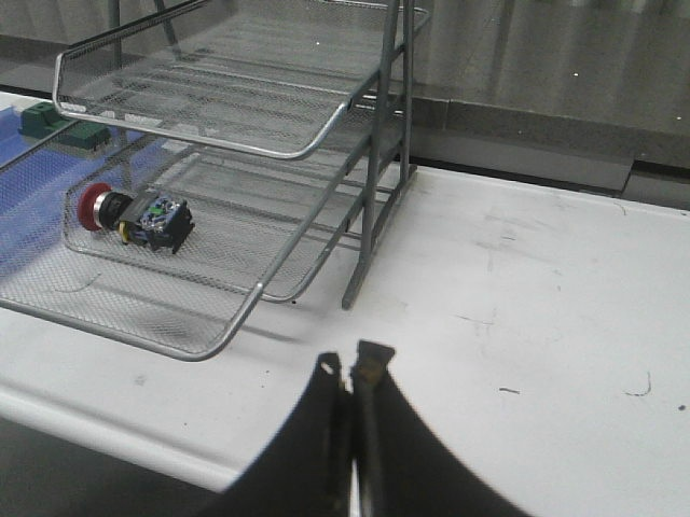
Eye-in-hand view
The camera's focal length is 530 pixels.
Q1. Pixel (673, 296) closer than pixel (214, 205)?
A1. Yes

Q2. For this image, determine the depth of pixel (125, 362).
A2. 42.9 centimetres

Q3. Tell me how far into the scene pixel (202, 464) sits, measured from the camera.
A3. 36.2 centimetres

Q4. Tell me the distance between pixel (214, 205) and pixel (673, 296).
A4. 48.5 centimetres

